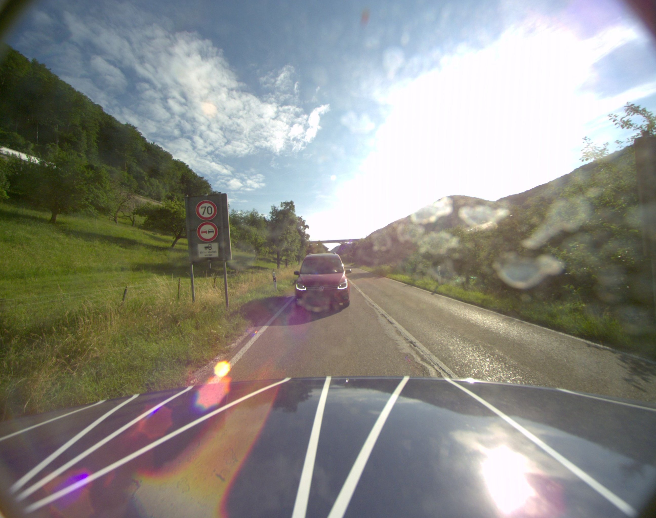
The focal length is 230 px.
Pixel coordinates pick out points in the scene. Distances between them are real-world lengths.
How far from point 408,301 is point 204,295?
329 inches

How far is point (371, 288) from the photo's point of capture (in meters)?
12.4

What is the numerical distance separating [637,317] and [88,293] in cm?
1847

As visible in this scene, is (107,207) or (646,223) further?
(107,207)

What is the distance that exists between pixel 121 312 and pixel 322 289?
5759 millimetres

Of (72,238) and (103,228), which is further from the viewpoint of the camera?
(103,228)

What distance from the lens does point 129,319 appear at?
221 inches

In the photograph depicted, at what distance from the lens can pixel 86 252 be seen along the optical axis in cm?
1680

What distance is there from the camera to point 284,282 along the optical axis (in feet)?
49.6

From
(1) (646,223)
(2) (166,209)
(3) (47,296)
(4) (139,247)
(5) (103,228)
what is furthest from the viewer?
(5) (103,228)

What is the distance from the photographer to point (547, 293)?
272 inches

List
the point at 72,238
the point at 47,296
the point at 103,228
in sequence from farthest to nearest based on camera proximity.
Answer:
the point at 103,228 > the point at 72,238 > the point at 47,296

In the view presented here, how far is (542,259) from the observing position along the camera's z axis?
8.50 m

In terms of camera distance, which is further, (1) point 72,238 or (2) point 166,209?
(2) point 166,209

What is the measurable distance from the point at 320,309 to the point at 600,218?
29.5 ft

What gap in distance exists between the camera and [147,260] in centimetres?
1988

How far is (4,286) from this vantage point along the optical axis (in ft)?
31.1

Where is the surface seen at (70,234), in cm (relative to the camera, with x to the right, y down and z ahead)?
(-2249, -233, 2000)

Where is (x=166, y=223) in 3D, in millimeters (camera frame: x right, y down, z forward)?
(-18161, -4203, 25741)

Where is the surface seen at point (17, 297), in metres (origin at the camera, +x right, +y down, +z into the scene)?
(-11.77, 1.36, 8.68)

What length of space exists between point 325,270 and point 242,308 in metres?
3.98

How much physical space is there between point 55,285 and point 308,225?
38.0m

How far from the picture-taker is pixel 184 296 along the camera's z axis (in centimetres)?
925
